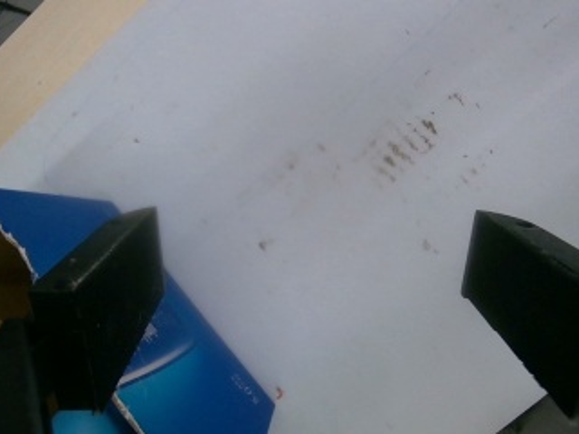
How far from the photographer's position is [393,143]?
1.146 ft

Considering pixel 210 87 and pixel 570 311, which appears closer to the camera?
pixel 570 311

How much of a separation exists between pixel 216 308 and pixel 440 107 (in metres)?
0.270

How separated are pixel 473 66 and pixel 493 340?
23.9 centimetres

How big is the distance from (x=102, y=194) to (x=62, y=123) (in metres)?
0.081

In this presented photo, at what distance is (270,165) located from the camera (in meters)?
0.359

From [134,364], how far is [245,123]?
0.732 ft

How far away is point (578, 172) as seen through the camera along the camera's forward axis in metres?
0.337

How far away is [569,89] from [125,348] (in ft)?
1.298

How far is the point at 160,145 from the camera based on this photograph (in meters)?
0.368

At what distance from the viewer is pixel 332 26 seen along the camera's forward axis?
1.158ft

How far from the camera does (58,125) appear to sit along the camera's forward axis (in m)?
0.376

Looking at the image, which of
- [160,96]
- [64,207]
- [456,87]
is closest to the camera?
[64,207]

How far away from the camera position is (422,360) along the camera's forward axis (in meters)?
0.349

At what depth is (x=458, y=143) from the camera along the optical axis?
34.5 cm

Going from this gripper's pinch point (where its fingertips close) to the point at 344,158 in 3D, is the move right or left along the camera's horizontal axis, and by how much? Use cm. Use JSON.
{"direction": "right", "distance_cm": 4.3}

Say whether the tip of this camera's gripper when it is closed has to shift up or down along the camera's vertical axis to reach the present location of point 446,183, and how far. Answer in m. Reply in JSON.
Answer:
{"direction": "up", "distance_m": 0.037}

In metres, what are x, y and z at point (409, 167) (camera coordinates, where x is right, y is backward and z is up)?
(0.105, -0.348, 0.044)

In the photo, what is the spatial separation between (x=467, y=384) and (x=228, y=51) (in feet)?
1.205

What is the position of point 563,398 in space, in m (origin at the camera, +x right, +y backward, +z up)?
(0.050, -0.073, -0.033)

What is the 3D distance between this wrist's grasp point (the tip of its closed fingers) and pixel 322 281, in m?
0.248

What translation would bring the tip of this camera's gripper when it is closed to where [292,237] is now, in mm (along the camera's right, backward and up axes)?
(-3, -244, -11)

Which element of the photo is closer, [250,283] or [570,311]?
[570,311]

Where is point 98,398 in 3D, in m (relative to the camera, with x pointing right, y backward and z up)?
(-0.036, -0.072, -0.034)

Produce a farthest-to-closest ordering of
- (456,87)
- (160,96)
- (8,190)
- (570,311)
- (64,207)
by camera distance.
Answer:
(160,96)
(456,87)
(64,207)
(8,190)
(570,311)

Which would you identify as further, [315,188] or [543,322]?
[315,188]

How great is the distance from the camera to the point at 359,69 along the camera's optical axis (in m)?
0.351
